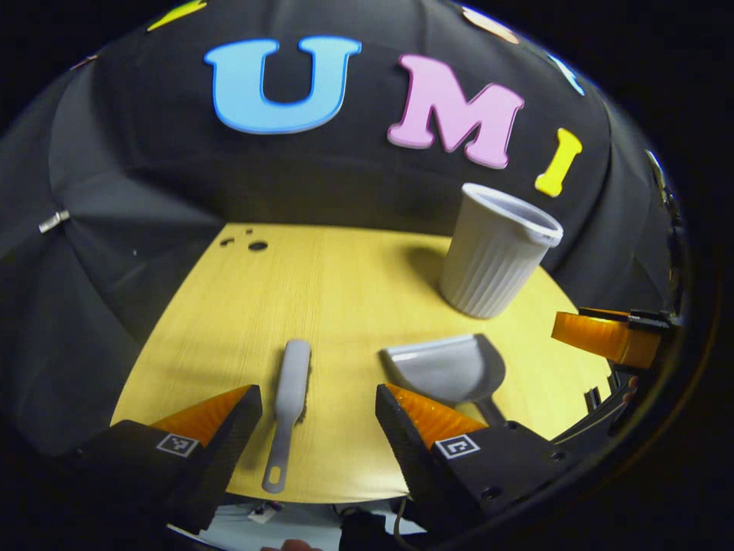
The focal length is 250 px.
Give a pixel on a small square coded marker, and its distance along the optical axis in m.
x=177, y=445, 0.05 m

